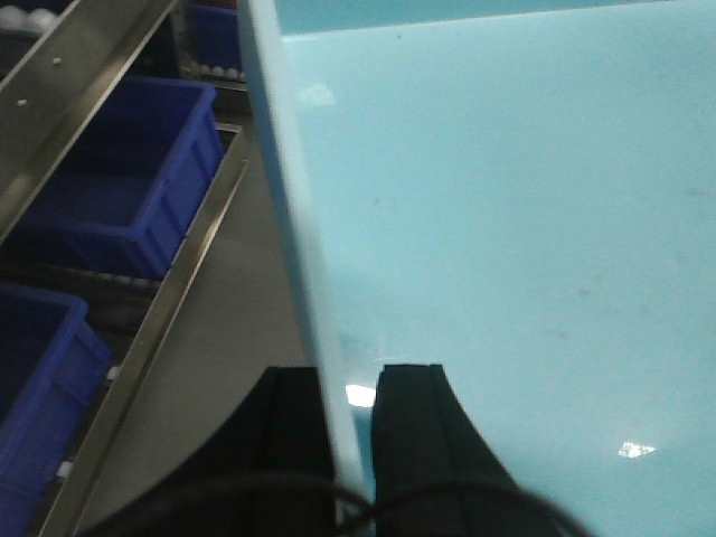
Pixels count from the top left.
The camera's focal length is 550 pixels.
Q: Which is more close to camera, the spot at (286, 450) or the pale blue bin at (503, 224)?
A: Should be the spot at (286, 450).
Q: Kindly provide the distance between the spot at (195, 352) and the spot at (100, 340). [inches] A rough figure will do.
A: Estimated: 7 inches.
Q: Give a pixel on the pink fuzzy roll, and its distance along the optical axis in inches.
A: I don't see any pink fuzzy roll in this image.
